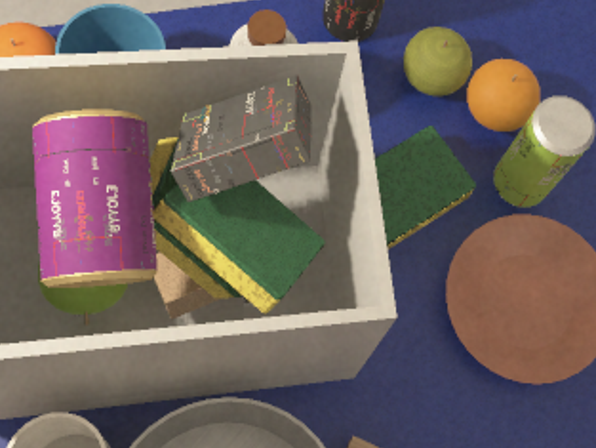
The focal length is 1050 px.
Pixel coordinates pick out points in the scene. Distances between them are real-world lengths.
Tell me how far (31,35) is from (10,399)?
0.30 m

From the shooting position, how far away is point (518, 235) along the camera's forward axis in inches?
36.29

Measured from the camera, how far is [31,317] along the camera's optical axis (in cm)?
87.7

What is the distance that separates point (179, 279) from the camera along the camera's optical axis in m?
0.84

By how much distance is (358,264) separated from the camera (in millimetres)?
755

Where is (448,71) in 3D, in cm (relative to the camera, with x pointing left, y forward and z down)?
(-13.4, 92.3, -13.6)

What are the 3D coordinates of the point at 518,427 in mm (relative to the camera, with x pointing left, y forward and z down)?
(-187, 880, 173)

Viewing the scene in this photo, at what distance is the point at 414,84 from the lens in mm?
948

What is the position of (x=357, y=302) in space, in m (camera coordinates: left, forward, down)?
(-0.044, 0.778, 0.058)

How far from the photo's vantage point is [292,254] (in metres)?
0.75

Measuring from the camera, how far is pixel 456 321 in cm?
88.6

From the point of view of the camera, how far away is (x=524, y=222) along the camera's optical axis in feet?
3.02

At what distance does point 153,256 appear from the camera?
70.9 cm
